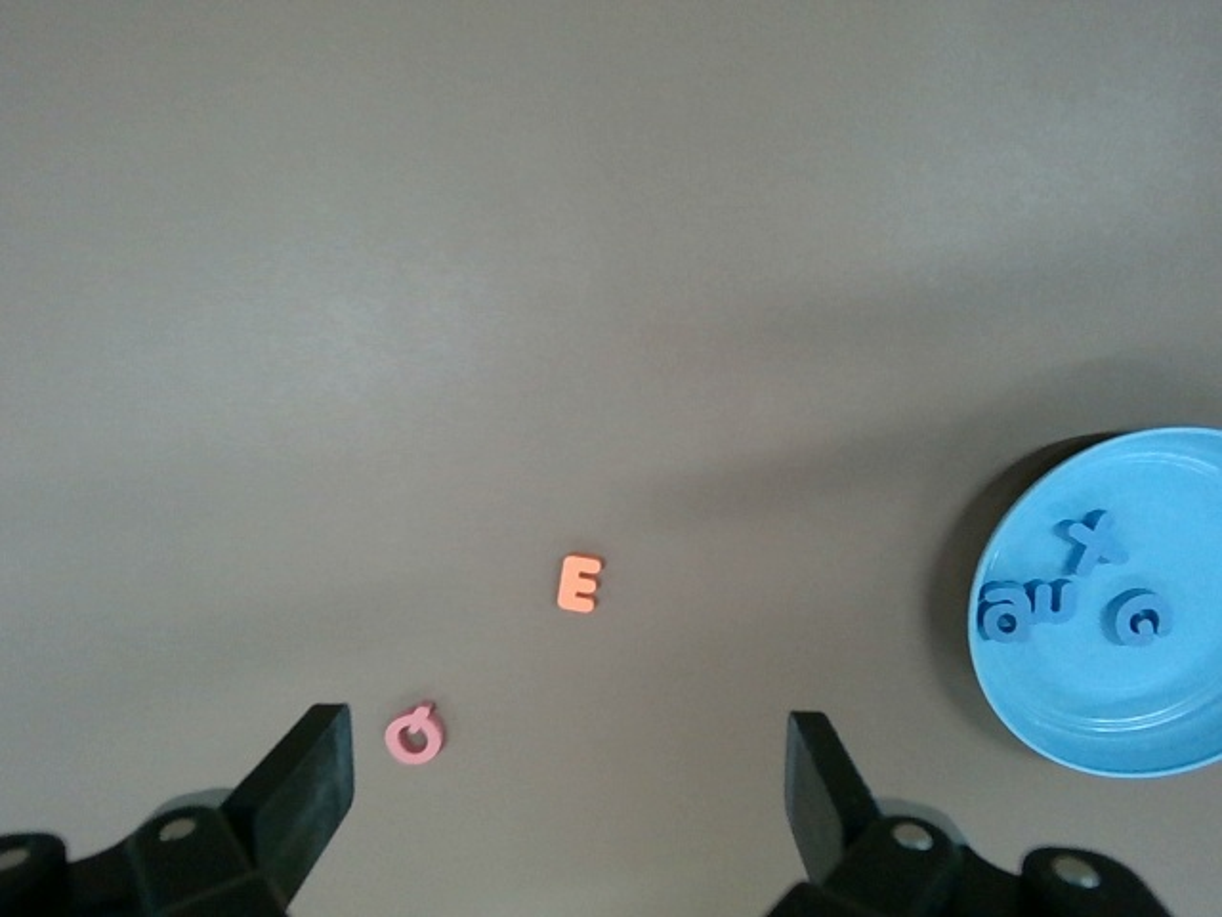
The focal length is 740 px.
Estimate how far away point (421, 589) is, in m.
0.424
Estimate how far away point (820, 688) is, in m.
0.432
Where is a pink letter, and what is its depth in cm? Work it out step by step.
Position in the image: (415, 730)
Opposite edges: (389, 750), (442, 723)
Apparent size = sqrt((442 - 389)^2 + (750 - 723)^2) = 59 px
Actual size: about 3.6 cm
Distance = focal length * actual size / apparent size = 740 * 3.6 / 59 = 45.2 cm
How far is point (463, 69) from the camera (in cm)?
37.0
